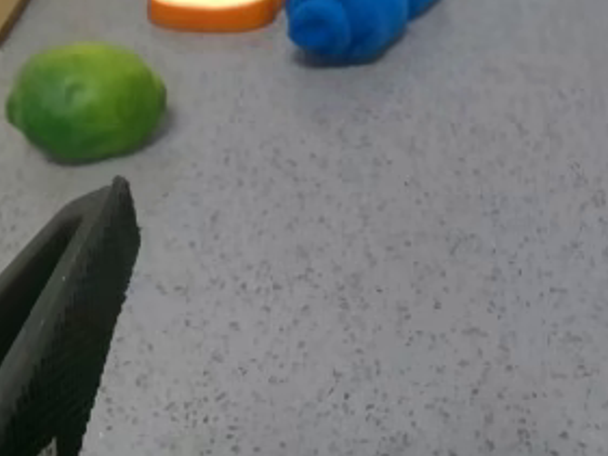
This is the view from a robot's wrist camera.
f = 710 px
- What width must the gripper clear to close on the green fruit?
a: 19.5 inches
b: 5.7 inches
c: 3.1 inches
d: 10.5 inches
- c
